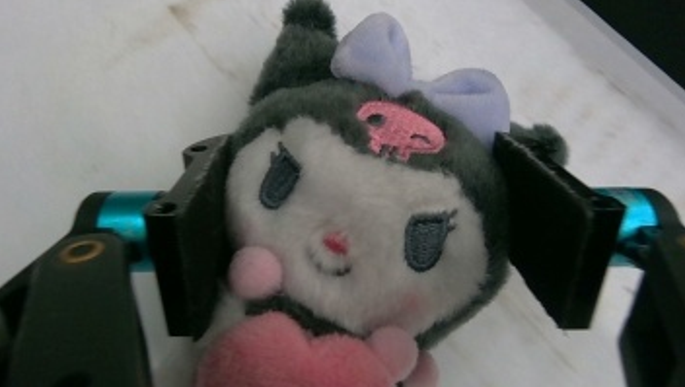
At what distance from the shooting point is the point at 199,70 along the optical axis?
0.14 meters

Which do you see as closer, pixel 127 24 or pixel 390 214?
pixel 390 214

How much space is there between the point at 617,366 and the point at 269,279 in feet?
0.36

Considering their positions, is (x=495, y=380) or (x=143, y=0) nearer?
(x=495, y=380)

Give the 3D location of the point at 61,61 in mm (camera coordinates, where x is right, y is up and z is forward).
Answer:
(-96, 45, 139)

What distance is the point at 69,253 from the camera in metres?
0.07

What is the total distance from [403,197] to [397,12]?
116mm

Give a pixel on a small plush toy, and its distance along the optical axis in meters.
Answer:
(357, 236), 0.078 meters

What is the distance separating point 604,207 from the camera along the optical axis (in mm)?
72

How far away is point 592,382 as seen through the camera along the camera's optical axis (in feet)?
0.40

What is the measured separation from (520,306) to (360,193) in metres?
0.08

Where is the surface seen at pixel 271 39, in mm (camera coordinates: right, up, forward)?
(-26, 57, 154)

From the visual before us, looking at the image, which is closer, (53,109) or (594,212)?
(594,212)

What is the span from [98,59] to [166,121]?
0.04 meters

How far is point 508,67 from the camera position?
164mm

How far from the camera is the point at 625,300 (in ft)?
0.44

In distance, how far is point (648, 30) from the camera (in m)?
0.17

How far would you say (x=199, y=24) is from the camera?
0.15 metres
